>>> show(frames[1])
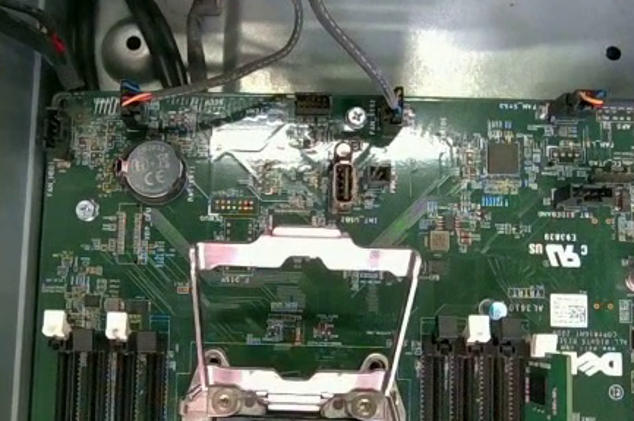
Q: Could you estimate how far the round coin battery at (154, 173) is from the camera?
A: 20.0 cm
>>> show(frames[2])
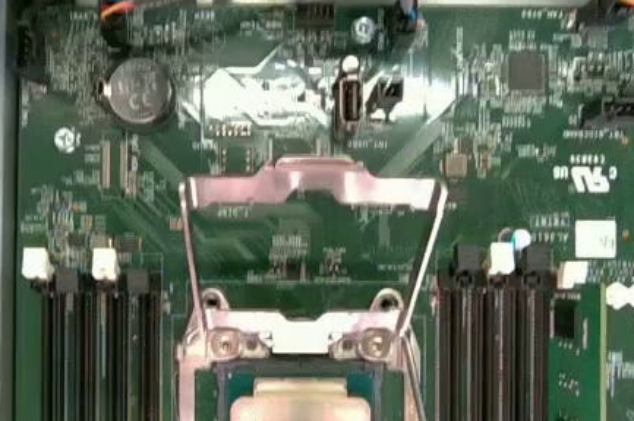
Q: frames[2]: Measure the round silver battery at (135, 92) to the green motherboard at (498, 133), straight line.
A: 11.6 cm
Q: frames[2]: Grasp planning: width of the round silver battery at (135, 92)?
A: 2.2 cm
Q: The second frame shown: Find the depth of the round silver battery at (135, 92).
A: 18.0 cm
